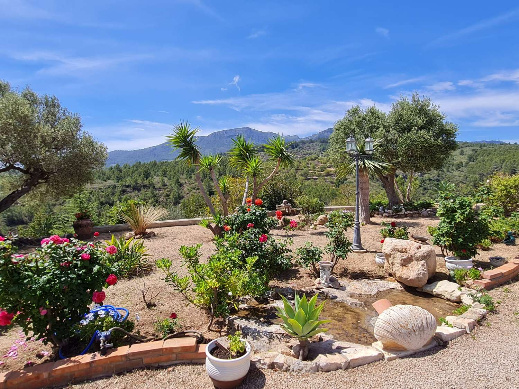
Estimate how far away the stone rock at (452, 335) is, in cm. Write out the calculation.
Endpoints: (436, 329), (465, 333)
Physical size ≈ 35.9 cm
Size in the image = √((465 - 436)² + (333 - 329)²) = 29 px
Focal length ≈ 260 px
Depth = focal length · physical size / size in the image = 260 · 35.9 / 29 = 321.9 cm
